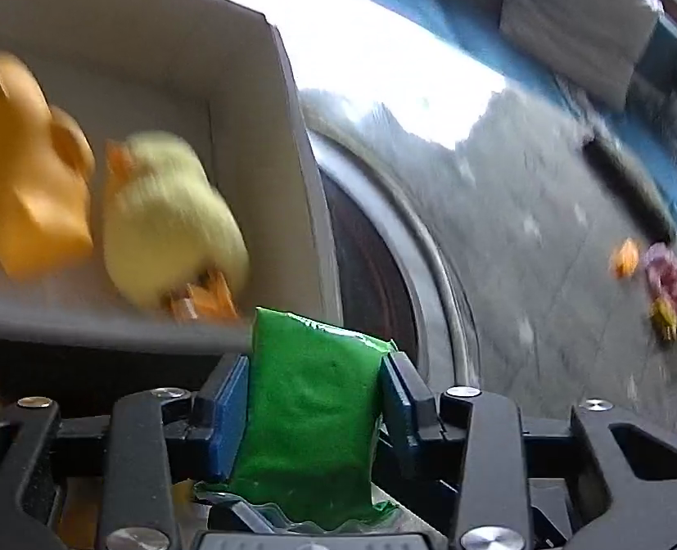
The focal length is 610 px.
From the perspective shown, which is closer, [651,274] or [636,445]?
[636,445]

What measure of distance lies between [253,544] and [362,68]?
17.43 inches

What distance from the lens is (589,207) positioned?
1.869 ft

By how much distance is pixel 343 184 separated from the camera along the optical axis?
1.222 ft

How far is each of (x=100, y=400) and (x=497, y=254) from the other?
0.978ft

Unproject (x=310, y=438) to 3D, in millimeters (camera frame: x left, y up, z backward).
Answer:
(6, -38, -137)

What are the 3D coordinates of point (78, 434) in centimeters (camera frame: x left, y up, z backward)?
(4.2, -2.7, -9.0)

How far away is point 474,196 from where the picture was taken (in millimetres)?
451

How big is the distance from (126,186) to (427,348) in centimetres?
19.1

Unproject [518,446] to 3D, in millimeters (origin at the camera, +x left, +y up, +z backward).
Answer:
(-27, -26, -86)

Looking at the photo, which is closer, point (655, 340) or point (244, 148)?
point (244, 148)

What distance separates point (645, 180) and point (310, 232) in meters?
0.621

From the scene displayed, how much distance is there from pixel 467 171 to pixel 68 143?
32.9 cm

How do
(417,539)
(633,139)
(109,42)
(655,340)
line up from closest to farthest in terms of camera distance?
(417,539), (109,42), (655,340), (633,139)

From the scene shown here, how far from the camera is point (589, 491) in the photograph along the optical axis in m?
0.078

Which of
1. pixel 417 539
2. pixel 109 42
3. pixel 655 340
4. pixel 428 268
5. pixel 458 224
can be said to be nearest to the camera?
pixel 417 539

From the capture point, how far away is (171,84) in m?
0.319

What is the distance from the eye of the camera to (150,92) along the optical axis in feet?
1.021

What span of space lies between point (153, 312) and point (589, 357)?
0.329 m

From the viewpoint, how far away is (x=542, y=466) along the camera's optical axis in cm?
9.3

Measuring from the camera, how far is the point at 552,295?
440 millimetres

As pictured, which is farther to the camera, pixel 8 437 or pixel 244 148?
pixel 244 148

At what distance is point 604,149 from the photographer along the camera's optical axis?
649 millimetres
